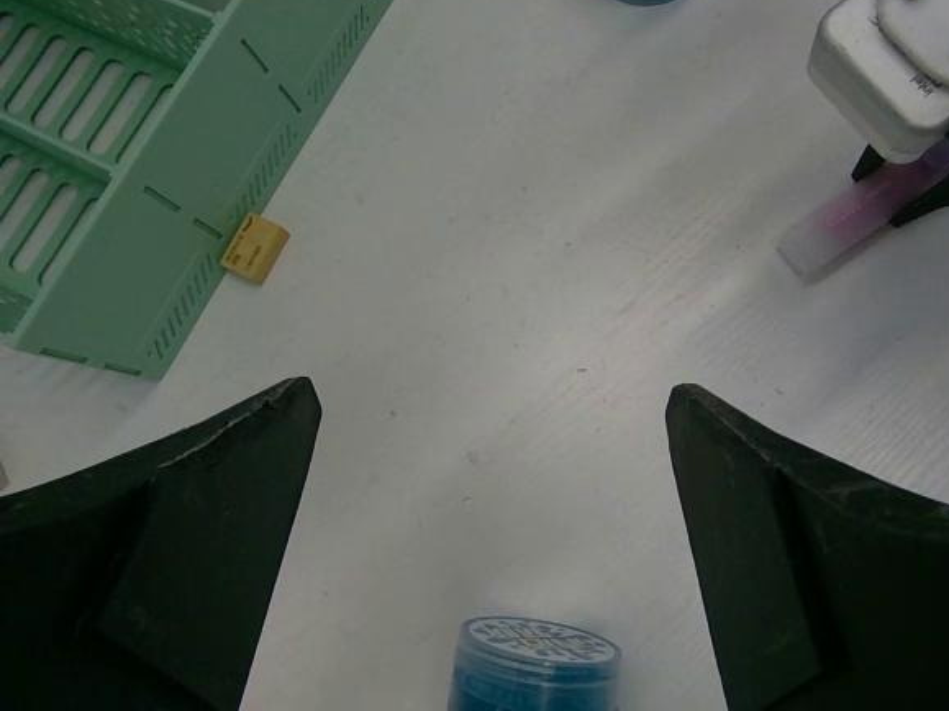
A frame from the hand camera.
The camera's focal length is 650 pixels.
To line up with the blue jar, the gripper must shift right.
The highlighter is positioned to the gripper's right.
To be level with the highlighter, the gripper must still advance 14.5 centimeters.
